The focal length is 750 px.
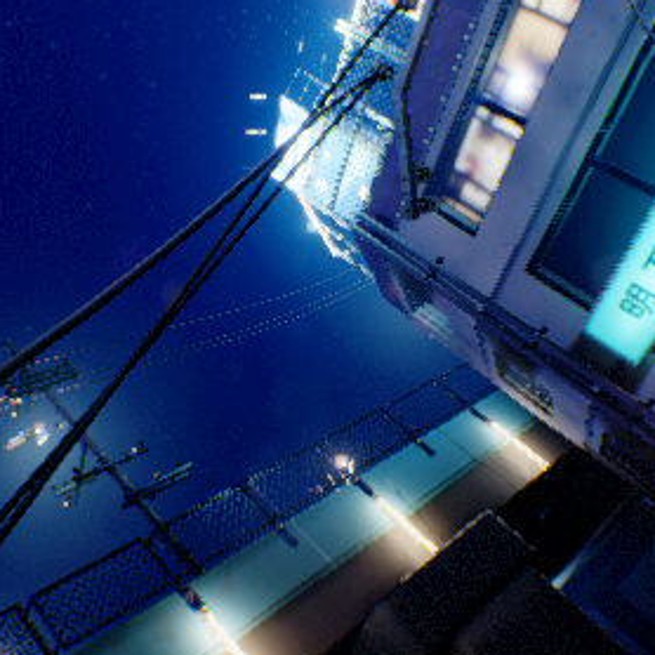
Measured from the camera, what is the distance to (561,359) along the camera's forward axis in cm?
1593

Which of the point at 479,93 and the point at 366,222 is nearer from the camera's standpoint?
the point at 479,93

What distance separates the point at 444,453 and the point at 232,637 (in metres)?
7.85

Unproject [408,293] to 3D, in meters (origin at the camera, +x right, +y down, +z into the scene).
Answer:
(2.17, -0.98, 20.18)

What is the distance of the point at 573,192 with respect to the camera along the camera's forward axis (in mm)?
15733

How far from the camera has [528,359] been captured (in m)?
16.9

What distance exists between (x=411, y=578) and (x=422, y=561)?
54 cm

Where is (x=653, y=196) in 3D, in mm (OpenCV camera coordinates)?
(6136, -2507, 14302)

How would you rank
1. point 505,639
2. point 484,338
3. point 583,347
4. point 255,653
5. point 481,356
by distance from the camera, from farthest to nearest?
point 481,356 → point 484,338 → point 583,347 → point 505,639 → point 255,653

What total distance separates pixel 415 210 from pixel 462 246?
11.4 metres

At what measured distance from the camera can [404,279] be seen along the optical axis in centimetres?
1875

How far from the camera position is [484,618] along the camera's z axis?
14966 mm

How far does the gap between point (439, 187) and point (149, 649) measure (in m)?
11.6

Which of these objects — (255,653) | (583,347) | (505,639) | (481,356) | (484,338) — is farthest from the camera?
(481,356)

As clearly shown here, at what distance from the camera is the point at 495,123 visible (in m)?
16.5

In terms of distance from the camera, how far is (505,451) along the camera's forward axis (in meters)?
20.5

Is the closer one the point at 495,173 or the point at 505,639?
the point at 505,639

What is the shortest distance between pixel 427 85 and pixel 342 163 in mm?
4423

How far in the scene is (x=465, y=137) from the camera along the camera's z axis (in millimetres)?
17134

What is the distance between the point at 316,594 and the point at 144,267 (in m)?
13.6

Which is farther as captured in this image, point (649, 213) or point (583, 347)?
point (583, 347)

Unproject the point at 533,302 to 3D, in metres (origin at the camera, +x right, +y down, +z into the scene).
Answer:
(4.45, -0.59, 16.42)

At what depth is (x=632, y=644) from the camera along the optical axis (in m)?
57.3
